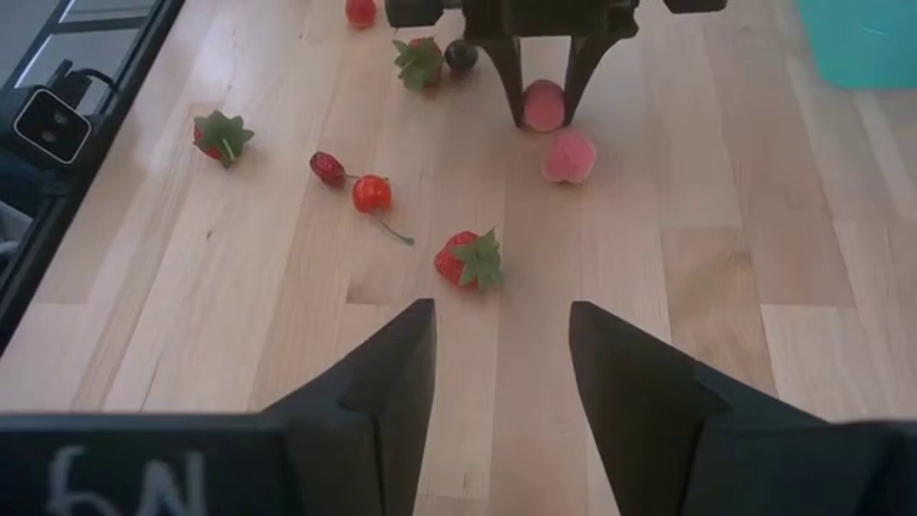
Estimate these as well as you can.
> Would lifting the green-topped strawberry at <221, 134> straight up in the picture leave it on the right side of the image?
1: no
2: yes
1
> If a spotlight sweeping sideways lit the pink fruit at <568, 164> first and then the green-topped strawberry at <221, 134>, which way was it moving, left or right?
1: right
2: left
2
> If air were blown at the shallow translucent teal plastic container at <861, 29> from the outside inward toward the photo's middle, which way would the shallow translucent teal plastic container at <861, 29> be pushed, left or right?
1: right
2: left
2
